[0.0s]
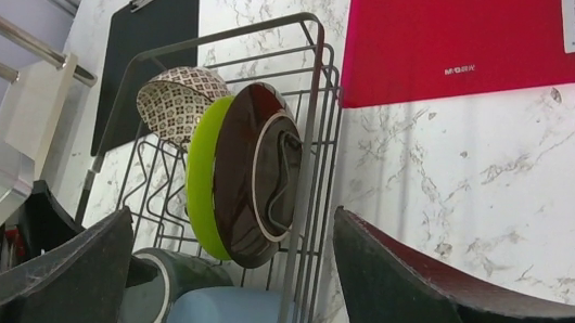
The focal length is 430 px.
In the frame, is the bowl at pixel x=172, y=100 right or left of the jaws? Left.
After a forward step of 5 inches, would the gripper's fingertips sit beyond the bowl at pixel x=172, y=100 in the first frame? No.
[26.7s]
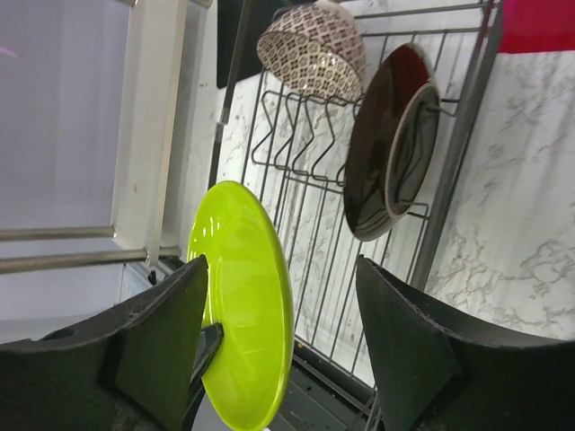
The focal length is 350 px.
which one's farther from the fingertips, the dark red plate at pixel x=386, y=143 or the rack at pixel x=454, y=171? The rack.
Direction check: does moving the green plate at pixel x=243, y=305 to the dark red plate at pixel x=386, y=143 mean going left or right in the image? Right.
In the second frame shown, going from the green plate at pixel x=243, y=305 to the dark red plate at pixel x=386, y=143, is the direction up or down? Up.
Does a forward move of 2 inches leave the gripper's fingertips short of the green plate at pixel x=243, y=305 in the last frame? No.
